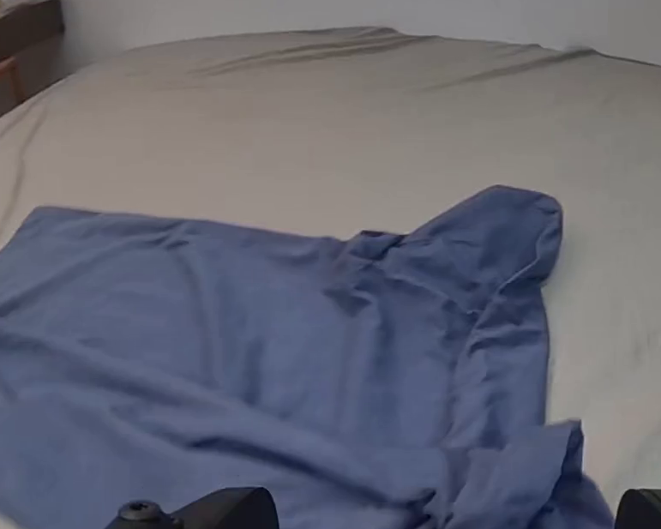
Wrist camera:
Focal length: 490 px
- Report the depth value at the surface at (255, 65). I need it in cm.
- ~104.3 centimetres
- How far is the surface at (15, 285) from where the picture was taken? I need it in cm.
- ~46.7 centimetres
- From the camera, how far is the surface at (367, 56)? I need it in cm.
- ~103.2 centimetres
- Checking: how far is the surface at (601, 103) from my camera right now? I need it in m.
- ~0.735 metres
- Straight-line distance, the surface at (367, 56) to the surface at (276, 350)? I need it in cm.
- ~86.2 centimetres
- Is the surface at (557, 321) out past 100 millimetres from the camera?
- Yes
